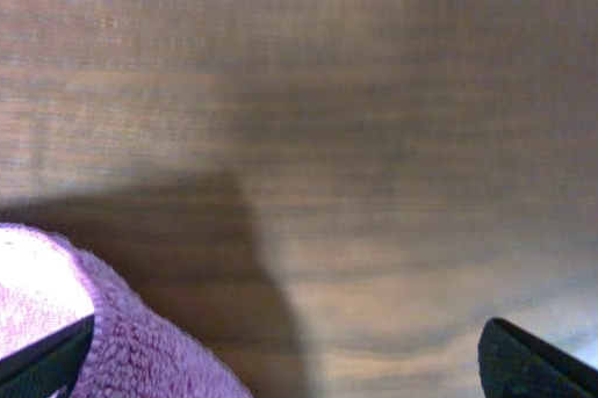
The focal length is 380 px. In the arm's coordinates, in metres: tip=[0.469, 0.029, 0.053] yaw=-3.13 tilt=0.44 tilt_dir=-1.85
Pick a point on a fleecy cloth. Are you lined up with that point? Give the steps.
Fleecy cloth: pixel (15, 284)
Going straight down, the gripper lands at: (275, 289)
Error right in the image ≈ -0.096 m
Error up in the image ≈ 0.005 m
Image right, in the arm's axes = (cos(yaw), sin(yaw)) = (cos(-3.13), sin(-3.13)) = (-1.000, -0.012)
Image up, in the arm's axes = (-sin(yaw), cos(yaw)) = (0.012, -1.000)
Move = error right * image right + error up * image up = -0.096 * (-1.000, -0.012) + 0.005 * (0.012, -1.000) = (0.096, -0.004) m
New position = tip + move = (0.469, 0.029) + (0.096, -0.004) = (0.565, 0.025) m
Distance to move = sqrt(0.096^2 + (-0.004)^2) = 0.096 m
Lined up (within 0.02 m)? 0.096 >= 0.02, so no
